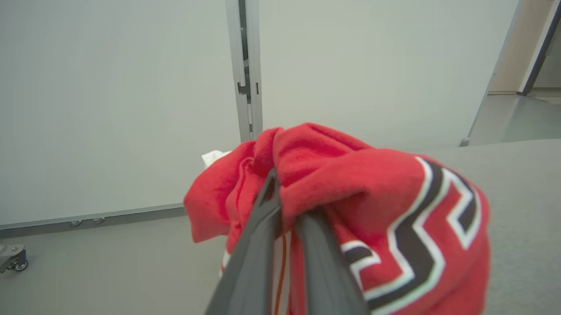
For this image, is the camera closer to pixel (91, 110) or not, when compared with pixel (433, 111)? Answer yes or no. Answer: Yes.
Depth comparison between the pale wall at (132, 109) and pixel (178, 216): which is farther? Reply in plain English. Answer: For the pale wall at (132, 109) versus pixel (178, 216), the deeper object is pixel (178, 216).
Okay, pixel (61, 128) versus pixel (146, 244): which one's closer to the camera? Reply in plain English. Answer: Weighing pixel (61, 128) against pixel (146, 244) for camera distance, the nearer is pixel (61, 128).
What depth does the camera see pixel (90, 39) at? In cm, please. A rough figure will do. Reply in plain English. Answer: Pixel (90, 39) has a depth from the camera of 53 cm.
